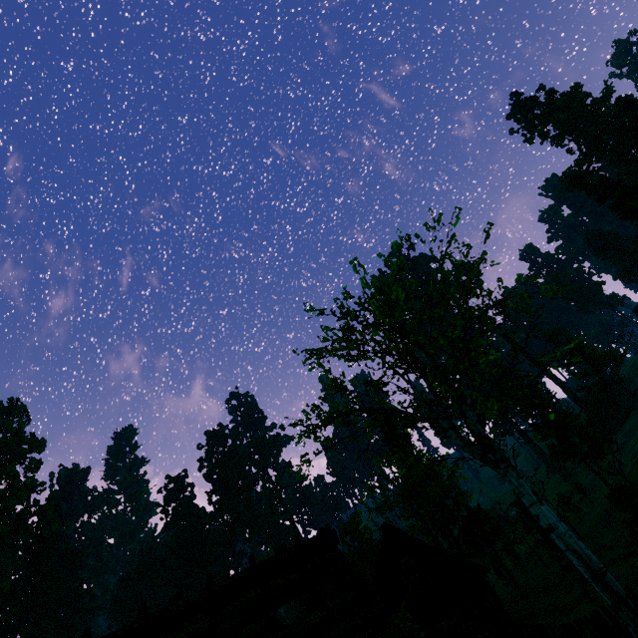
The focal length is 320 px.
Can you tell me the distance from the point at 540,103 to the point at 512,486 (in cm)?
7159

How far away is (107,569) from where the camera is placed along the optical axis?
2997 inches

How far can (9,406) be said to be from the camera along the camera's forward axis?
57719 millimetres

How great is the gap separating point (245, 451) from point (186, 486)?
13525mm

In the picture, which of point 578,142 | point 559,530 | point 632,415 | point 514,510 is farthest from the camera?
point 514,510

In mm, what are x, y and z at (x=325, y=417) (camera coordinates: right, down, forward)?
(304, 4610, 14977)

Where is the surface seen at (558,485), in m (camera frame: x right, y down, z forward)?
(42.28, 29.44, 56.25)

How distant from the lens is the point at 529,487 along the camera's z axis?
35.8 ft

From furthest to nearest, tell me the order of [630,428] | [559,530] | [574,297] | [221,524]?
[574,297] > [221,524] > [630,428] > [559,530]

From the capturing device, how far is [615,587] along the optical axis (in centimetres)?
903

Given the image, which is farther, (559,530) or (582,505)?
(582,505)

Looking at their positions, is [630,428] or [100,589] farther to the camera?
[100,589]

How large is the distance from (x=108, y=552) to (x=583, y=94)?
131 meters

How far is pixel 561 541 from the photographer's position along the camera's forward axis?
9914mm

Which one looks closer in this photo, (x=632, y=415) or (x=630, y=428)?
(x=630, y=428)

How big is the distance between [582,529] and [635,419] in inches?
780

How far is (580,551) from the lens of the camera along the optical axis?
9.62 meters

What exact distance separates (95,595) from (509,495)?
252 ft

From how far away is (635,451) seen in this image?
3803 centimetres

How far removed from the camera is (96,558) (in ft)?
245

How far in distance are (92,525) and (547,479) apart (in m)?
103

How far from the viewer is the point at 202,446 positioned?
7325cm

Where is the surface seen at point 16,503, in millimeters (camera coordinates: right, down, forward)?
(-43806, 26774, 46188)
